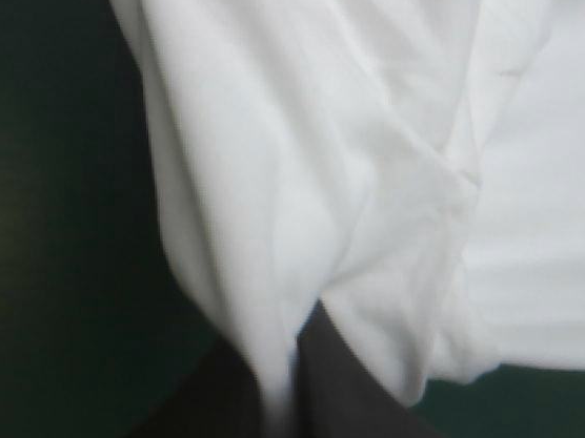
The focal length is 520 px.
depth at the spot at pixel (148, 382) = 7 inches
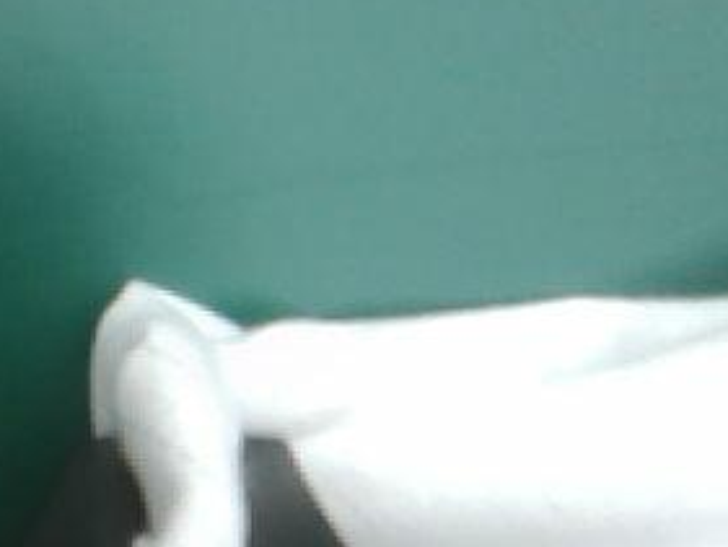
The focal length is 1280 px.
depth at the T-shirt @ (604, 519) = 5 inches
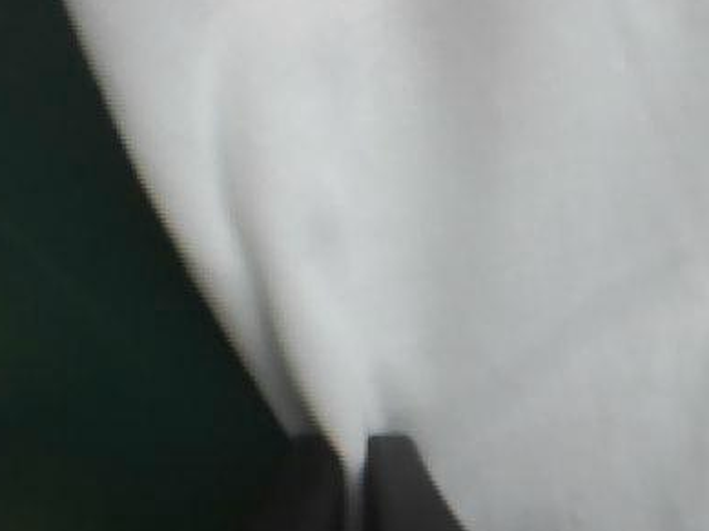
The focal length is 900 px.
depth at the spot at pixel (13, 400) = 5 inches
